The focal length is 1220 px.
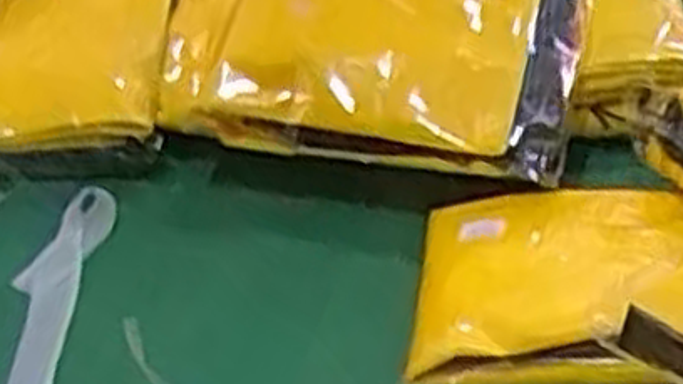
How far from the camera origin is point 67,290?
112.3 centimetres

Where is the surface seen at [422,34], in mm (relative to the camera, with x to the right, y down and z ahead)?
(77, -149, 1159)

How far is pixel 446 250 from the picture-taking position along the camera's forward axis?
1.05 m

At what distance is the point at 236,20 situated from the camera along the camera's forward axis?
1.21 m

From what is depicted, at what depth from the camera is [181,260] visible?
115.3 cm

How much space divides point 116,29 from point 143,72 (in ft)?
0.26

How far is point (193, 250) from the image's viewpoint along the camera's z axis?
3.818 feet

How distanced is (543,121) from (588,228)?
108 millimetres

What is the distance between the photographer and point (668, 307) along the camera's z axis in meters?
0.69

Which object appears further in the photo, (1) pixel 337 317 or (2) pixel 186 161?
(2) pixel 186 161

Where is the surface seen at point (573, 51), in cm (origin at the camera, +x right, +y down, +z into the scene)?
(21.3, -12.9, 111.6)

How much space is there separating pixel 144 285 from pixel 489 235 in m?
0.33

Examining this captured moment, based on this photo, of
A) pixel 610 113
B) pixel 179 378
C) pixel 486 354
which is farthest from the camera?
pixel 610 113

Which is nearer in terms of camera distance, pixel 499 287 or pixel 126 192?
pixel 499 287

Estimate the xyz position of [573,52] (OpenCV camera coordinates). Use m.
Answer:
(0.213, -0.128, 1.116)

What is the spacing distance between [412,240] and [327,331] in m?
0.12

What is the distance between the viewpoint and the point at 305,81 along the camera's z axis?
3.690 ft

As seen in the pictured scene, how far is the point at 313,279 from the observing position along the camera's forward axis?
1.11m

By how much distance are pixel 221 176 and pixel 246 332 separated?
0.21 m

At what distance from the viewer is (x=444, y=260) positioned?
1.04 metres

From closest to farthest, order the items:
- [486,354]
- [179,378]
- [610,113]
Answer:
[486,354]
[179,378]
[610,113]

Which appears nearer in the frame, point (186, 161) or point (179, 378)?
point (179, 378)

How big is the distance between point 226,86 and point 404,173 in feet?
0.63
